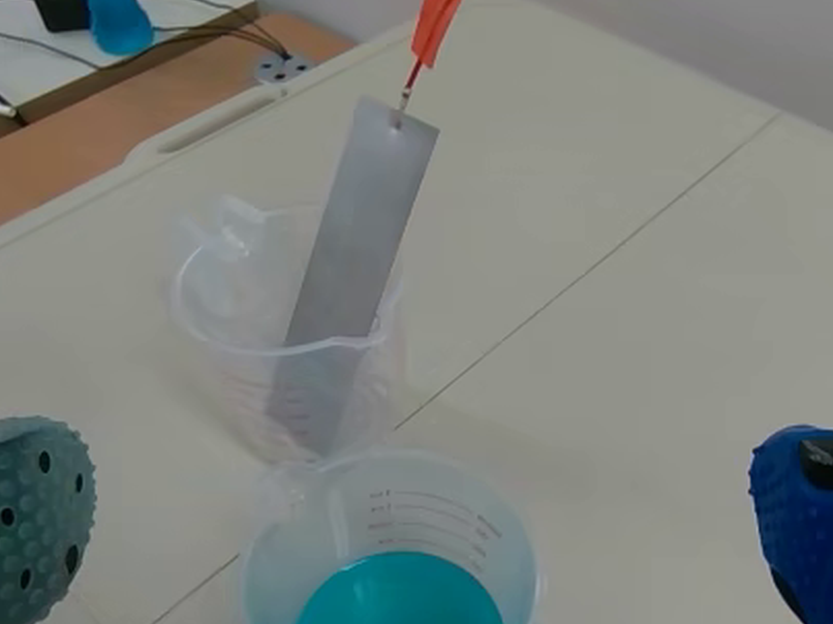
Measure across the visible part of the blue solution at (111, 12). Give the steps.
Actual size ≈ 6.2 cm
Edge pixels: (91, 23), (137, 0)
Size in the image = √((137 − 91)² + (23 − 0)²) = 51 px
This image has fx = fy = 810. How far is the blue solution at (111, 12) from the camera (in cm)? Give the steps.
Depth = focal length × actual size / size in the image = 810 × 6.2 / 51 = 98.5 cm
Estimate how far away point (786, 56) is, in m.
0.661
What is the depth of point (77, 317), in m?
0.421
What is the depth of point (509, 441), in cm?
38.2
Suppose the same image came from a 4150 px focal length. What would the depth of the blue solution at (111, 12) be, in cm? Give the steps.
Depth = focal length × actual size / size in the image = 4150 × 6.2 / 51 = 504.5 cm
